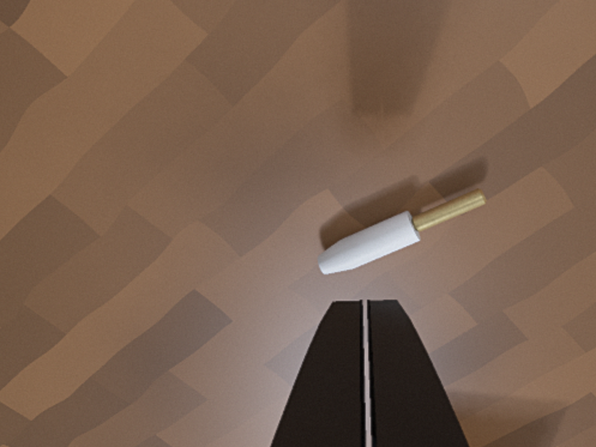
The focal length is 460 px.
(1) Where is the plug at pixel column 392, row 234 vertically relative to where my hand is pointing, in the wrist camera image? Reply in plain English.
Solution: The plug at pixel column 392, row 234 is 0.8 centimeters up.
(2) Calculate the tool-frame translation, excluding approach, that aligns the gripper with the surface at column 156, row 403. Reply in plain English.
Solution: Adjust 6.4 centimeters to the left and 5.8 centimeters down.
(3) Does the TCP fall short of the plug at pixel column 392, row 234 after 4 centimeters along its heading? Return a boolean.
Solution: False
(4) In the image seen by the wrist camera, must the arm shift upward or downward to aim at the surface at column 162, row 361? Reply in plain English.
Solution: Down, as the camera sees it.
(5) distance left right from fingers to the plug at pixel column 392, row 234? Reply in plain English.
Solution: 0.7 centimeters to the right, approximately.
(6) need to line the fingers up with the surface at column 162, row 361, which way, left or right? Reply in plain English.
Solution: left
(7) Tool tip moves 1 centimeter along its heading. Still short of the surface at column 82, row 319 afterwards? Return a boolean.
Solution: True
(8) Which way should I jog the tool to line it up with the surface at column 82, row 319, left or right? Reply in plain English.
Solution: Left!
